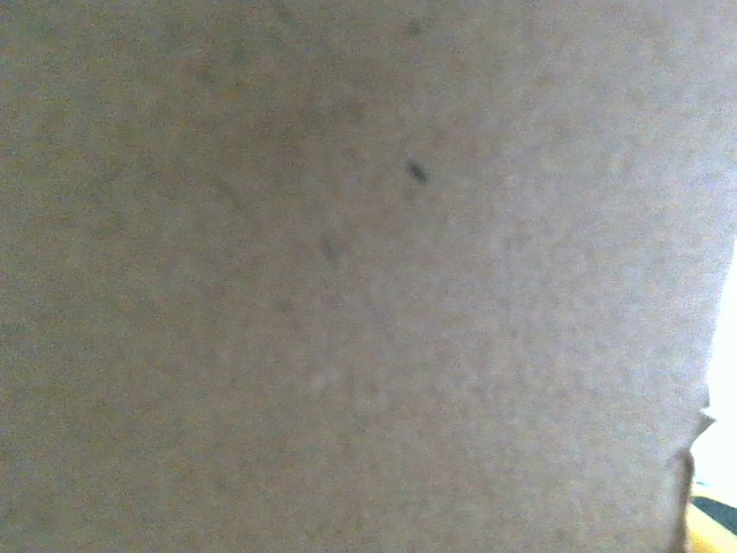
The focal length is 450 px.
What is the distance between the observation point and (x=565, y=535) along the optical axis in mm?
51

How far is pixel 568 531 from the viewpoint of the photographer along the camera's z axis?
51mm

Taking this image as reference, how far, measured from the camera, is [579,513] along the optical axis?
0.051 m
